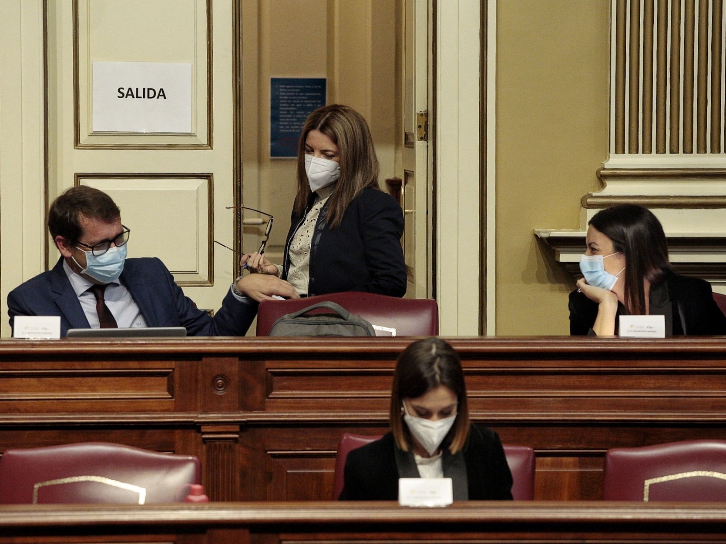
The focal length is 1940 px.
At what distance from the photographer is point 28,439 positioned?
5286 millimetres

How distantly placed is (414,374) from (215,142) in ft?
19.4

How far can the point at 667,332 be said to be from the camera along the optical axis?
629cm

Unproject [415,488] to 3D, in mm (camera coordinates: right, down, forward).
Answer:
(89, 366, 3279)

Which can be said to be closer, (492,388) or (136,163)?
(492,388)

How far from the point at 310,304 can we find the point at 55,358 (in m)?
1.16

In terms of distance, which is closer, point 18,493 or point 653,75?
point 18,493

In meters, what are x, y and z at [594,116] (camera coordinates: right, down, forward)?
(1.14, -0.77, 9.60)

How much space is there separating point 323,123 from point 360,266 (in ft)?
1.83

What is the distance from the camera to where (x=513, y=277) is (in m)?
9.68

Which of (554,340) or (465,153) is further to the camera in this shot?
(465,153)

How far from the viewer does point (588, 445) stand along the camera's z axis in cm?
543

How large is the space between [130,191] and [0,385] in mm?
4523

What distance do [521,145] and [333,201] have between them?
2488mm

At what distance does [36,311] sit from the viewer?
20.6 feet

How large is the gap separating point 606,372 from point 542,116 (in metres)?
4.25

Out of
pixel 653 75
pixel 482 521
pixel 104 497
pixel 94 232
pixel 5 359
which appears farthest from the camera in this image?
pixel 653 75

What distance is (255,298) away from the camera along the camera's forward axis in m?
6.87

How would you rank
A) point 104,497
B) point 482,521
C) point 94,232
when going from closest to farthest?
point 482,521, point 104,497, point 94,232

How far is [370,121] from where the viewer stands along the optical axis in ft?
42.2

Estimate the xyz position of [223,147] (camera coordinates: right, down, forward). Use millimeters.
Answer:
(-712, -637, 9915)

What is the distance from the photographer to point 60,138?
9.74 meters

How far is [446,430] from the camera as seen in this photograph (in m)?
4.18
